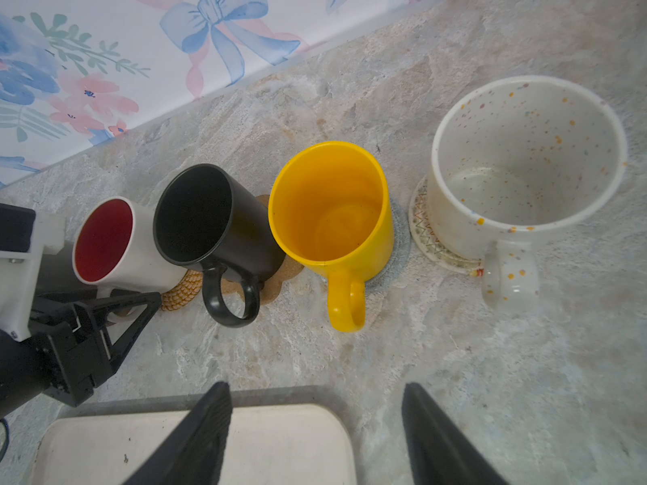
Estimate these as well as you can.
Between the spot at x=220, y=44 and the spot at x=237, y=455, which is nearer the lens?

The spot at x=237, y=455

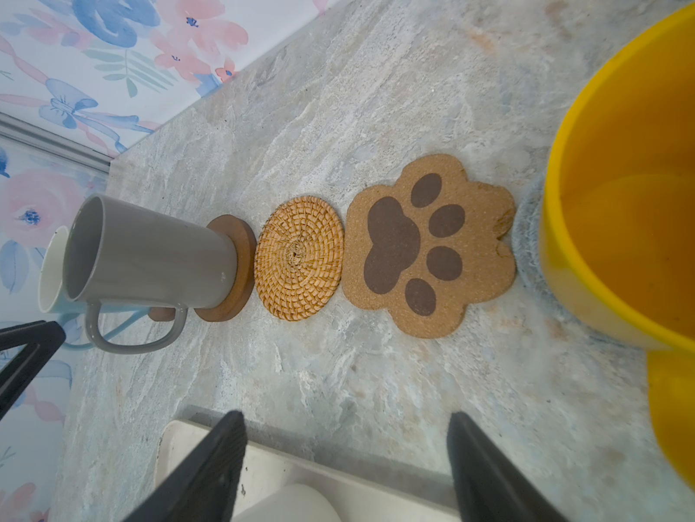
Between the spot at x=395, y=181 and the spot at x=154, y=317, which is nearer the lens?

The spot at x=395, y=181

